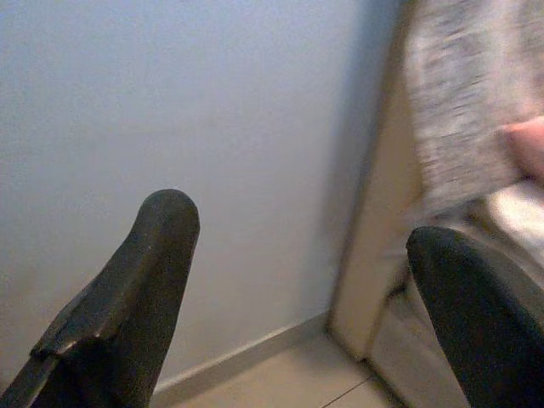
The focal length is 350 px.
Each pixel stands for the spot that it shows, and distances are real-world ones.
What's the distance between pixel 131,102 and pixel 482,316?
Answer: 450 millimetres
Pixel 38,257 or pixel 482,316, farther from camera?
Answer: Pixel 38,257
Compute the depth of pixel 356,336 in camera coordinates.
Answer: 895 millimetres
